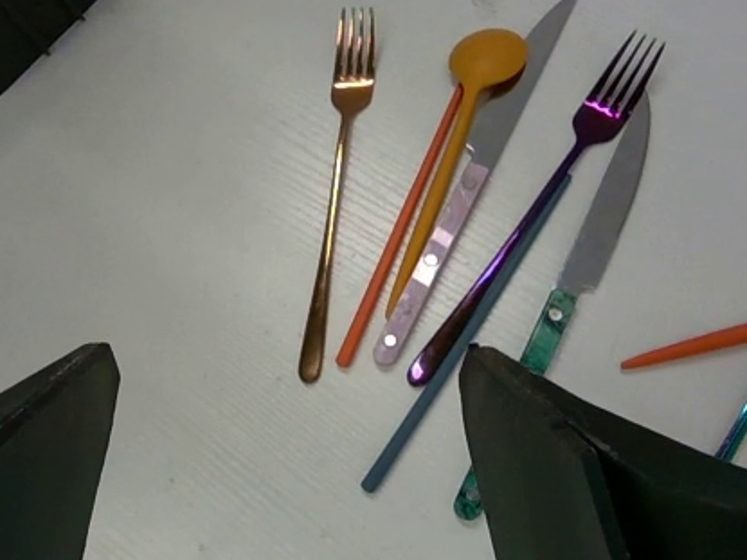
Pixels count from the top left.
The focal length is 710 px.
Query: To nudge the lilac-handled knife @ (479, 184) with the gripper, which way should the gripper head, left or right, from the camera's view?
Result: right
Query: Swiping the thin blue handle @ (404, 440) toward the gripper: left or right, from the camera's view?
Result: left
Query: If I poke the left side of the teal-handled knife @ (591, 238), as seen in the image, does it move closer to the orange handle @ (740, 335)?
Result: yes
Query: A robot computes the horizontal offset from the teal-handled knife @ (591, 238) to the copper fork @ (335, 193) in image pixels, with x increasing rightward. Is that offset positive or negative?
Result: negative
Query: Suppose the image is mirrored across its horizontal midline. Is the orange handle @ (740, 335) then right or left of centre?
Result: right
